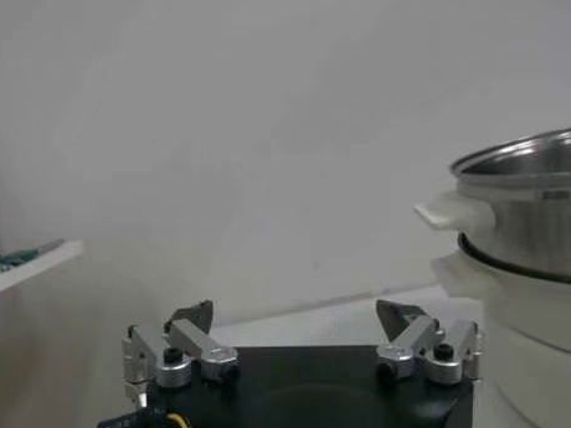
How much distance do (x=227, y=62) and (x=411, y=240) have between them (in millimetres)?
407

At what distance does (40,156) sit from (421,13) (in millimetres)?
660

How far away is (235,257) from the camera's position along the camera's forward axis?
692 millimetres

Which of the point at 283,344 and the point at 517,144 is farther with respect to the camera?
the point at 283,344

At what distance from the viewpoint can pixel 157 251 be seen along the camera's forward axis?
70.0cm

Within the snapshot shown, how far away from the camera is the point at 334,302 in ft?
2.25

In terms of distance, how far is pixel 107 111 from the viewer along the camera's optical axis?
66.5cm

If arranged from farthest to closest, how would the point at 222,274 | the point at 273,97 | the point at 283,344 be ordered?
the point at 222,274
the point at 273,97
the point at 283,344

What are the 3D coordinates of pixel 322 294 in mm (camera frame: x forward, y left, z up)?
(691, -61, -136)

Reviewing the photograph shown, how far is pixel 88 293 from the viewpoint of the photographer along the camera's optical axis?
28.51 inches

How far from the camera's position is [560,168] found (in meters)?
0.44

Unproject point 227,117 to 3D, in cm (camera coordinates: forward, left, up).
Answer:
(65.2, 9.3, 15.5)

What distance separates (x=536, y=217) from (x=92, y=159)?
64.8 cm

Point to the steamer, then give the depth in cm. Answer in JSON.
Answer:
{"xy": [569, 217], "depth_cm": 25.8}

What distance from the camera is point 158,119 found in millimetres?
661

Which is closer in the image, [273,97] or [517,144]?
[517,144]

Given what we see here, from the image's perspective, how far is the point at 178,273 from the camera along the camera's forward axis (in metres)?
0.70

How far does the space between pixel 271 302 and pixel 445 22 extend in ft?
1.69
